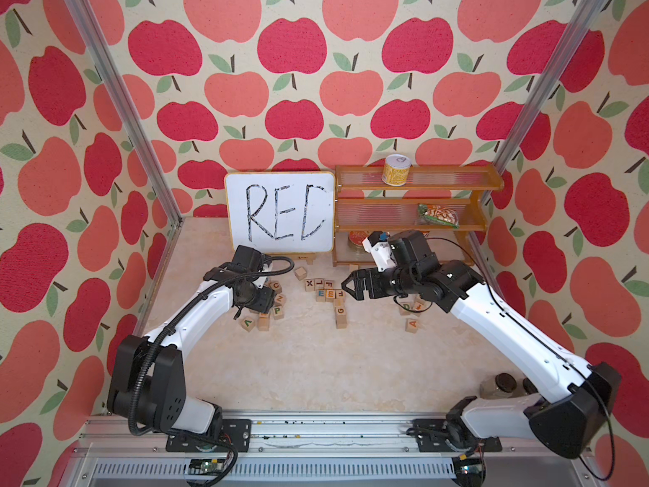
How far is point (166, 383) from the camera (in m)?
0.423
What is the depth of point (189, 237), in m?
1.176
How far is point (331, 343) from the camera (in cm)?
90.8
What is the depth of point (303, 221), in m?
1.010
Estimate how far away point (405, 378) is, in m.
0.837
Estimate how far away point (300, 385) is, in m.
0.833
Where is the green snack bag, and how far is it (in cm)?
(440, 213), 95.5 cm
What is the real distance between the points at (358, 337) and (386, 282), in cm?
33.9
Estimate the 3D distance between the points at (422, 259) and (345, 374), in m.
0.451
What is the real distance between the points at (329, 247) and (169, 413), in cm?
71.3
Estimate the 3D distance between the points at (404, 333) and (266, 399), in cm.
44.5
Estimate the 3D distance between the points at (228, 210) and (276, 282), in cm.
28.2
